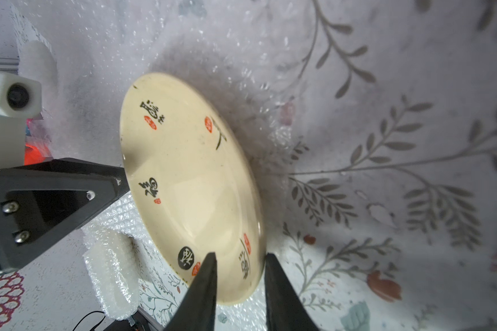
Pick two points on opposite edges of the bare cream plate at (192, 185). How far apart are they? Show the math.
Actual size ≈ 14.1 cm
Edges: (142, 76), (244, 300)
Size in pixels = √((244 − 142)² + (300 − 76)²) = 246 px
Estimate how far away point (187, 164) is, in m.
0.14
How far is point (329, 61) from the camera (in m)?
0.07
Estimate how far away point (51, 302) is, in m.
0.60
